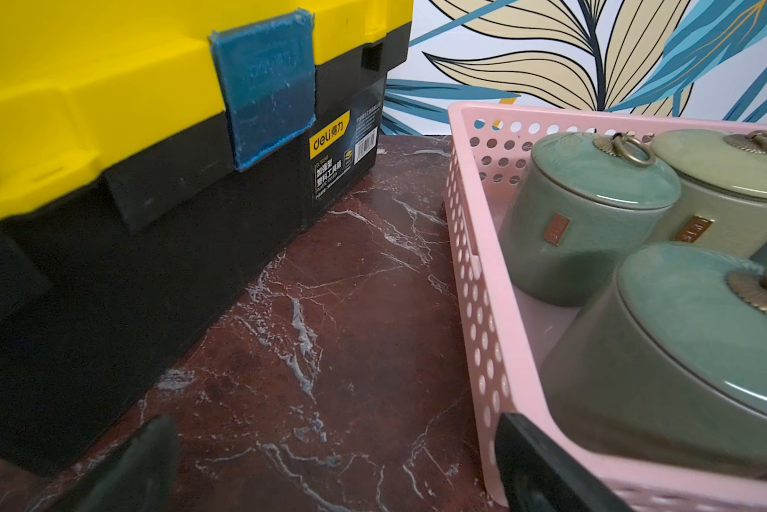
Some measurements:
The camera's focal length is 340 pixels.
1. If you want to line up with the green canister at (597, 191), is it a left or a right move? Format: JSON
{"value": "right"}
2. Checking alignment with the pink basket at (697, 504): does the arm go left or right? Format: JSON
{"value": "right"}
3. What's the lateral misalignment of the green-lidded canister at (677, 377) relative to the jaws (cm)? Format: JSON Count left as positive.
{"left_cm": -12.3}
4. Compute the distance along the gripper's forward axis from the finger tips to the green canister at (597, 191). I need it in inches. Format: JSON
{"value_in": 4.6}
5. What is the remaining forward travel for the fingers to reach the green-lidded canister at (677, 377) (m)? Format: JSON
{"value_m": 0.024}
